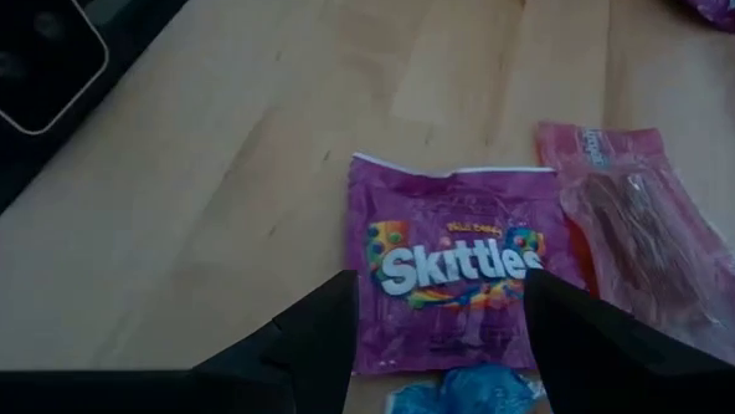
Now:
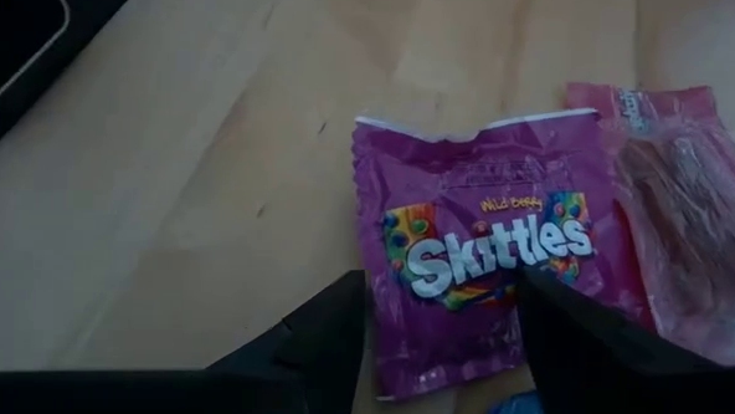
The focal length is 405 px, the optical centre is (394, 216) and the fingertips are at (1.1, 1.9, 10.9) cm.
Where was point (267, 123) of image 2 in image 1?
[278, 152]
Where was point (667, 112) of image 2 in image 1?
[622, 150]
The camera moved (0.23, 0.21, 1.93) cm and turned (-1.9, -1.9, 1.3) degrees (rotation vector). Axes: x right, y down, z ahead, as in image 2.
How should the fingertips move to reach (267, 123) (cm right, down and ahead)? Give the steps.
Match in image 1: (278, 152)
Lens distortion: small
With the camera's turn undone = (278, 152) rotated by (1.9, 1.9, -1.3) degrees = (290, 141)
Shift in x = 290 - 267 = 23 px
Pixels from centre = 290 - 394 = -104 px
Depth = (focal length * move right - pixels from centre * move ahead) / shift = (405 * 0.23 - (-104) * 1.93) / 23 = (93.15 - (-200.72)) / 23 = 293.87 / 23 = 12.8 cm
Right of the camera = (x - centre x) * depth / focal length = (267 - 394) * 12.8 / 405 = -4.0 cm
Down from the camera = (y - centre y) * depth / focal length = (123 - 216) * 12.8 / 405 = -2.9 cm
From the fingertips = (right, down, depth) - fingertips = (-4.0, -2.9, 12.8) - (1.1, 1.9, 10.9) = (-5.1, -4.8, 1.9) cm
Between the fingers? no
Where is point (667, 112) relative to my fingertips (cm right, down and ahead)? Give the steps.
Match in image 1: (622, 150)
Lens distortion: small
With the camera's turn undone = (622, 150) rotated by (1.9, 1.9, -1.3) degrees = (640, 129)
Shift in x = 640 - 667 = -27 px
Pixels from centre = 640 - 394 = 246 px
Depth = (focal length * move right - pixels from centre * move ahead) / shift = (405 * 0.23 - 246 * 1.93) / (-27) = (93.15 - 474.78) / (-27) = -381.63 / (-27) = 14.1 cm
Right of the camera = (x - centre x) * depth / focal length = (667 - 394) * 14.1 / 405 = 9.5 cm
Down from the camera = (y - centre y) * depth / focal length = (112 - 216) * 14.1 / 405 = -3.6 cm
From the fingertips = (right, down, depth) - fingertips = (9.5, -3.6, 14.1) - (1.1, 1.9, 10.9) = (8.4, -5.5, 3.2) cm
Between the fingers? no
